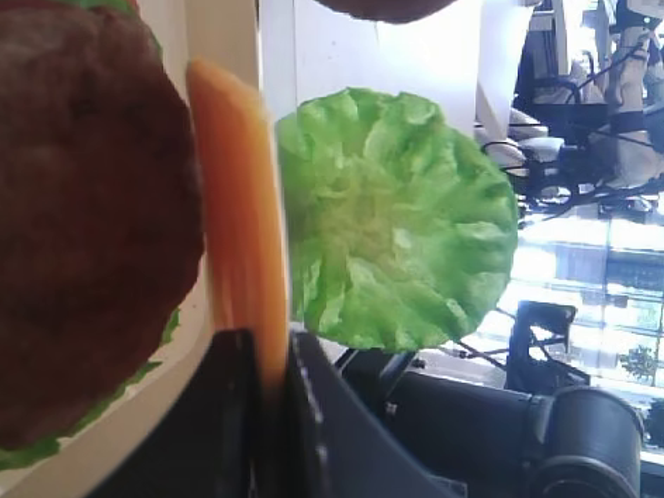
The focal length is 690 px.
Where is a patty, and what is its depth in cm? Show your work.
Pixel: (28, 217)
Edge pixels: (15, 448), (40, 4)
Size in the image = √((40 − 15)² + (448 − 4)²) = 445 px
True size ≈ 8.8 cm
Distance = focal length × true size / size in the image = 690 × 8.8 / 445 = 13.6 cm
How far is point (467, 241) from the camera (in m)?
0.279
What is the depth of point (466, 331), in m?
0.290
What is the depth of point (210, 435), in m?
0.083
